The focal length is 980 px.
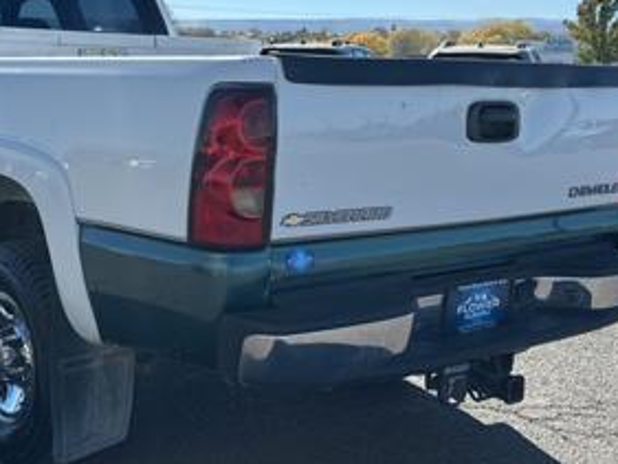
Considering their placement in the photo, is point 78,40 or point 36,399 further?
point 78,40

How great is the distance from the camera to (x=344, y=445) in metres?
2.87

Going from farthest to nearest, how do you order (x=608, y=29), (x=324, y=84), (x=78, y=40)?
(x=78, y=40), (x=324, y=84), (x=608, y=29)

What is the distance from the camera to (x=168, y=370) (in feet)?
10.2

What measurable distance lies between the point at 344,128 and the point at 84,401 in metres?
1.12

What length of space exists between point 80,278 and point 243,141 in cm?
61

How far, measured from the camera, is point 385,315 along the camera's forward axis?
2.19 m

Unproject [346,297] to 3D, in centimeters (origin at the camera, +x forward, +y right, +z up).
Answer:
(222, 8, -15)

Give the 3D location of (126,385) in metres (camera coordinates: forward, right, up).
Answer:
(2.74, -0.52, -0.44)

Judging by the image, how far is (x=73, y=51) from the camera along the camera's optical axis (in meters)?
3.48

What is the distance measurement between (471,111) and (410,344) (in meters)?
0.56

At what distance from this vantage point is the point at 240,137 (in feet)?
6.63

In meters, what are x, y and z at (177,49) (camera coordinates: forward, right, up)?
(3.08, -0.42, 0.58)

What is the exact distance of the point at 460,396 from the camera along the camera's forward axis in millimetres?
2658

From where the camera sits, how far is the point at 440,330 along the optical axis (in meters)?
2.42

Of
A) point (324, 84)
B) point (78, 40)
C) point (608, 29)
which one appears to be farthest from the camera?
point (78, 40)

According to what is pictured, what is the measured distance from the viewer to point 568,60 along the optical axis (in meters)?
1.74

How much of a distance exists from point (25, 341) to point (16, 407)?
0.23 m

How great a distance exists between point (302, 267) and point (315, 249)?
5cm

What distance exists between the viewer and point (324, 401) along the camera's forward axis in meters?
3.18

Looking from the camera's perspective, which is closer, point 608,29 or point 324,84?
point 608,29

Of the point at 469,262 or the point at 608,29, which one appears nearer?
the point at 608,29

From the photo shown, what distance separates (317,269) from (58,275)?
0.70 m
